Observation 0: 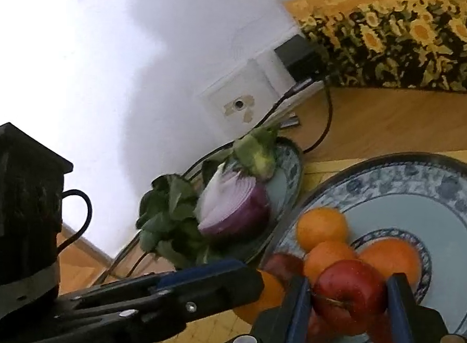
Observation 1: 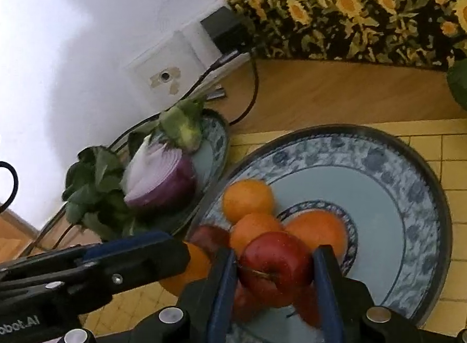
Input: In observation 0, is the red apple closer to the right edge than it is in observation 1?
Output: yes
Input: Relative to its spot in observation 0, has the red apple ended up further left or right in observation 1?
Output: left
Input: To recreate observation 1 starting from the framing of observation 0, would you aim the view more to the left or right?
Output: right
